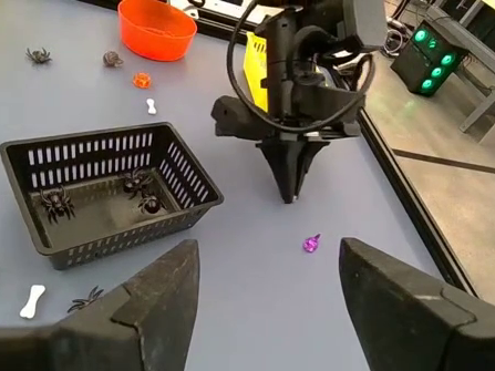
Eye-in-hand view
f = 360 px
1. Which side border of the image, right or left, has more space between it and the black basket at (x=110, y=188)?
Right
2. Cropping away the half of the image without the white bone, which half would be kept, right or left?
Left
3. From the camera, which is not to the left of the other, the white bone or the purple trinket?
The purple trinket
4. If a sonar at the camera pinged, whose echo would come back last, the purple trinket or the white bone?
The purple trinket
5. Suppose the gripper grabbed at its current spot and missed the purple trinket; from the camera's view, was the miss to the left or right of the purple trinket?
Left
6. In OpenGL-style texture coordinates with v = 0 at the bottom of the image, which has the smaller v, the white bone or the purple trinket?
The white bone
